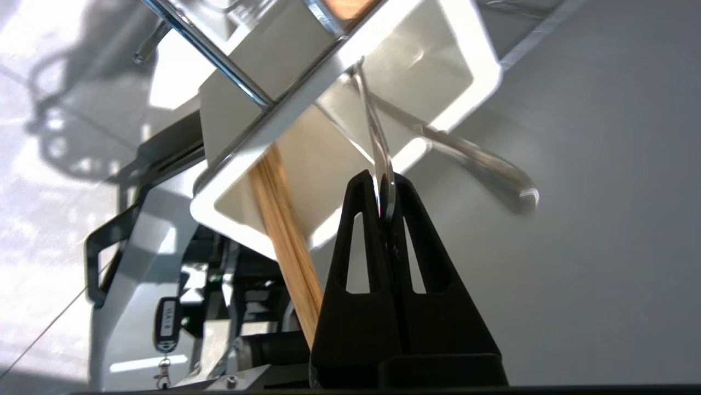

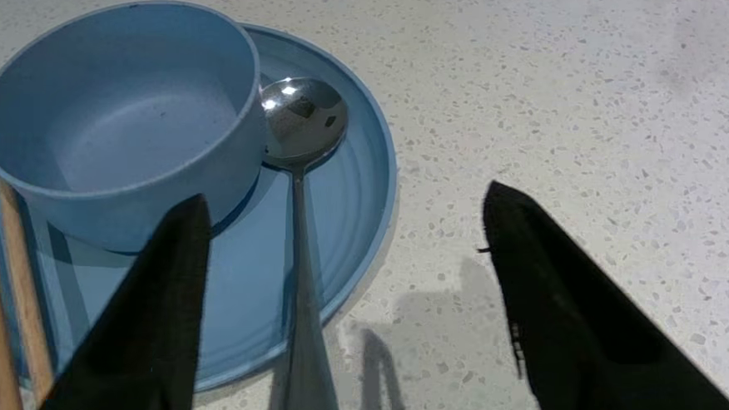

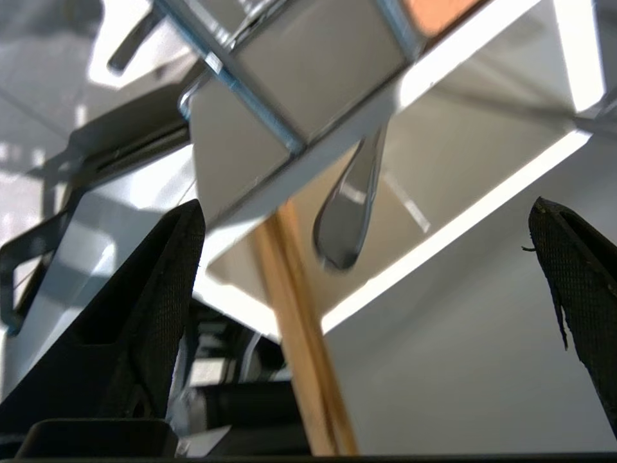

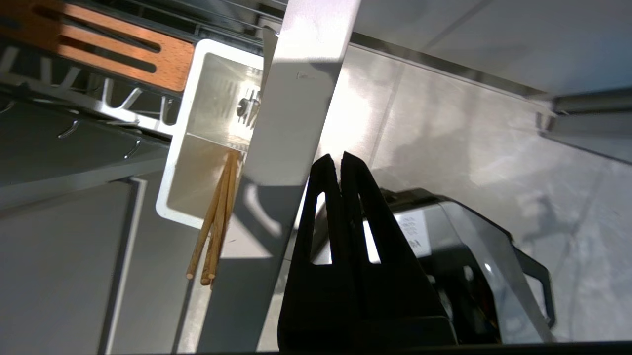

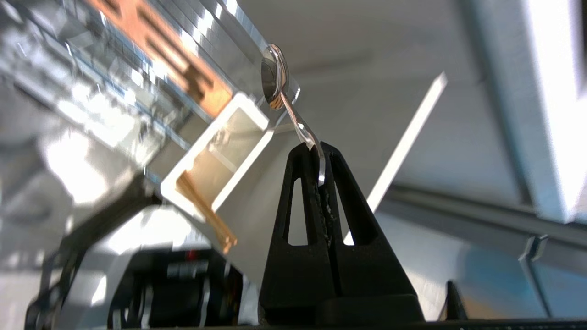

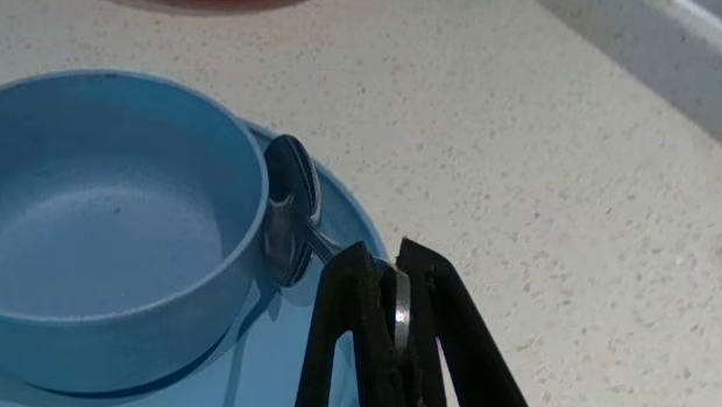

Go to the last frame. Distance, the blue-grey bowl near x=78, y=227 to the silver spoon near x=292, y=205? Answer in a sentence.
It's about 8.2 cm.
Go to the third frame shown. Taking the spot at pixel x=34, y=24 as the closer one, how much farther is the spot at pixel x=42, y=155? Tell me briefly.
By about 8.8 cm.
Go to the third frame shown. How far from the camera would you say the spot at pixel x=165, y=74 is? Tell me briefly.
Around 64.9 cm.
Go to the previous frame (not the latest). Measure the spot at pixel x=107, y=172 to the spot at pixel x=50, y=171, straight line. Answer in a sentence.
I get 12.5 cm.
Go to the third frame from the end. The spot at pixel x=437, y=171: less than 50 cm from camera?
no
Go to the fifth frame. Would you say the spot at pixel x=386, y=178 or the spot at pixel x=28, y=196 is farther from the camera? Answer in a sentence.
The farther one is the spot at pixel x=28, y=196.
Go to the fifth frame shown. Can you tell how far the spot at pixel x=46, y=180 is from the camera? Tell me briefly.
Looks like 75.2 cm.
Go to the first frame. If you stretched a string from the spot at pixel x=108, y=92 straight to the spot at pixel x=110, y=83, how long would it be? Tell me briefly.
1.7 cm
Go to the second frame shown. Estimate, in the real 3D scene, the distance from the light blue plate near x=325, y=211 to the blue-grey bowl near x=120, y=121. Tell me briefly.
Estimated: 11.1 cm.
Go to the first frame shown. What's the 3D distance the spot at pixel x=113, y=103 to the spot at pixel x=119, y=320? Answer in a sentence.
It's about 38.9 cm.
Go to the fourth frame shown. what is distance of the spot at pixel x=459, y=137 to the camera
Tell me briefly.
Estimated at 88.4 cm.
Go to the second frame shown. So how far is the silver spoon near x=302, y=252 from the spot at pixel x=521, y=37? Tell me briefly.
Roughly 18.3 cm in a straight line.
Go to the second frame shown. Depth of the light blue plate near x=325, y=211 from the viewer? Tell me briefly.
About 22.0 cm from the camera.
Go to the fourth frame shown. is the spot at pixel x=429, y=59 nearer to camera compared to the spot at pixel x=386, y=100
yes
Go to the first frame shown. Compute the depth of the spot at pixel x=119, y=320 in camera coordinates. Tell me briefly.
60.6 cm.
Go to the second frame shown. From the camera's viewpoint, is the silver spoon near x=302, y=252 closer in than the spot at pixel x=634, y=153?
yes
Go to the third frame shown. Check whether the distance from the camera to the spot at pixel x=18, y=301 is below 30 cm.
no
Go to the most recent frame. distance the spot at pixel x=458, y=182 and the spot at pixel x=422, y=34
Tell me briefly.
Estimated: 10.9 cm.
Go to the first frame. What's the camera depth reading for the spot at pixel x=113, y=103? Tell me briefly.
Depth: 64.9 cm.
